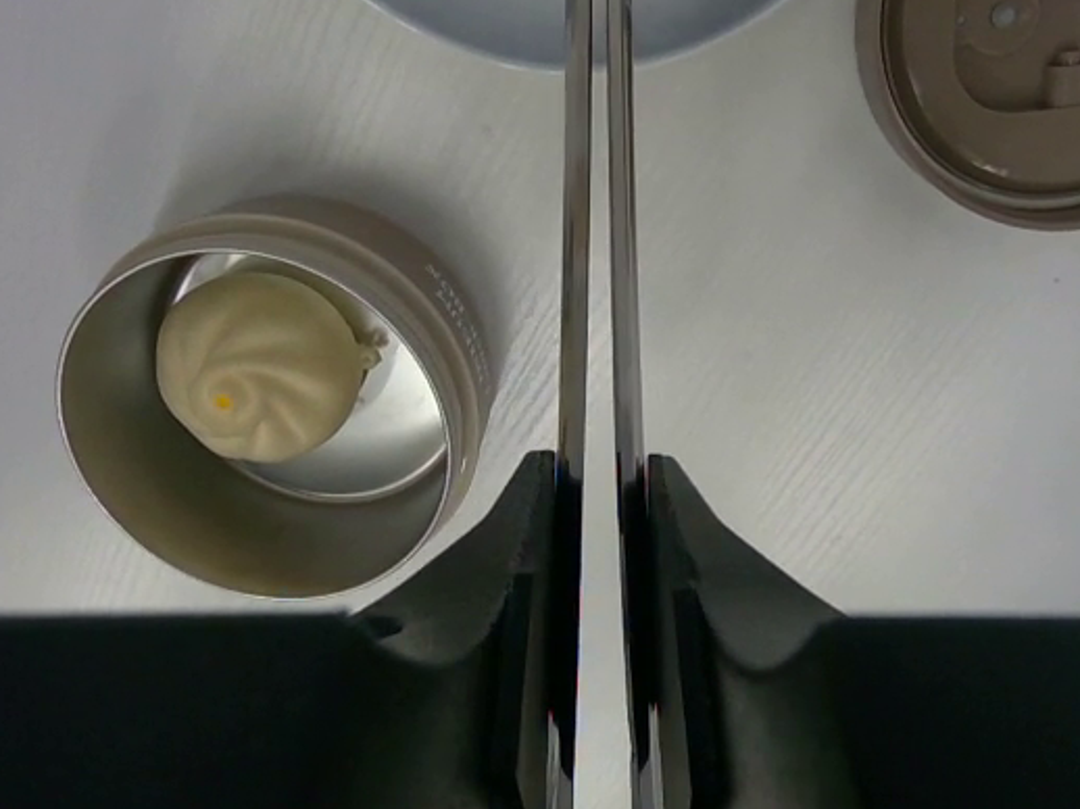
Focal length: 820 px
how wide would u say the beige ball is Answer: 5.7 centimetres.
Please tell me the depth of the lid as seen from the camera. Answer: 22.3 centimetres.
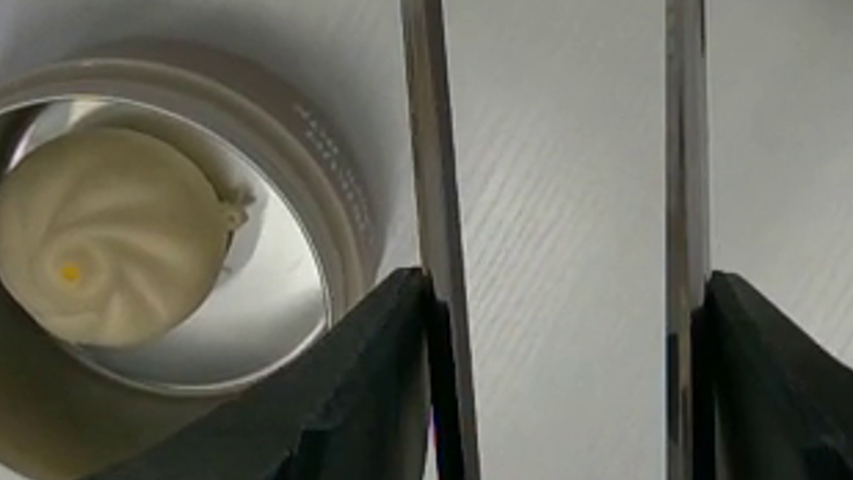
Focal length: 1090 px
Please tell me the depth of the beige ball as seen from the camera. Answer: 26.8 centimetres.
